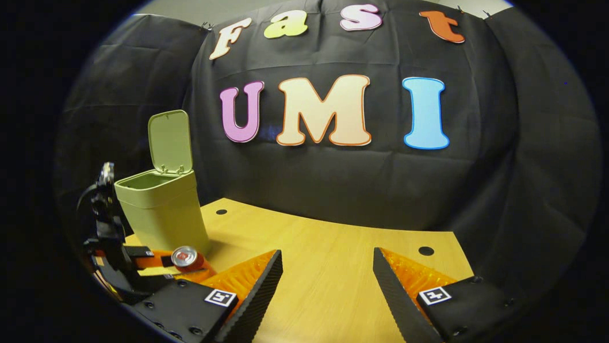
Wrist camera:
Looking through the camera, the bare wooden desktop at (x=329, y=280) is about 41 centimeters away.
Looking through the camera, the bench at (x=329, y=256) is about 52 centimeters away.
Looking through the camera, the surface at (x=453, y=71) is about 42 centimeters away.
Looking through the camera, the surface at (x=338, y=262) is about 48 centimeters away.
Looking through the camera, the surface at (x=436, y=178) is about 53 centimeters away.
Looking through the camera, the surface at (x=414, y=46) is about 46 centimeters away.
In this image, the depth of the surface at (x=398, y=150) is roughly 58 centimeters.
